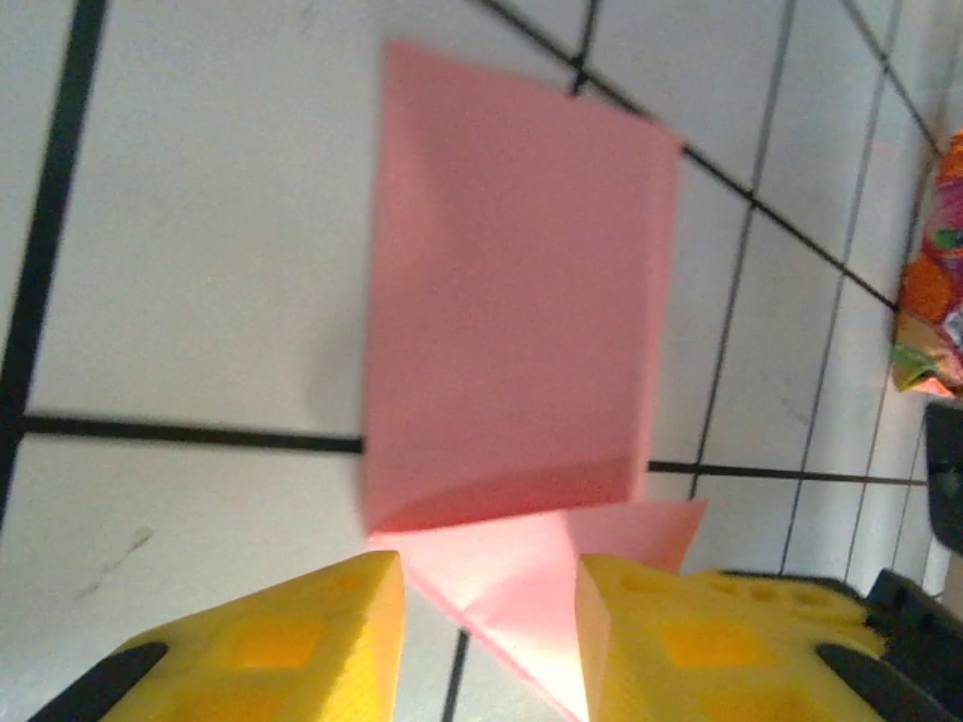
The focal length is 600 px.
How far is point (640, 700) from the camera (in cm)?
5.9
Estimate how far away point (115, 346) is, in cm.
9.2
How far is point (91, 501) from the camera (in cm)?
9.3
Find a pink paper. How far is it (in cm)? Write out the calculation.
Pixel: (527, 209)
Edge pixels: (506, 515), (533, 84)
Size in pixels = sqrt((533 - 506)^2 + (515 - 84)^2) = 432 px
Physical size: about 10.6 cm
Depth = focal length * physical size / size in pixels = 600 * 10.6 / 432 = 14.7 cm
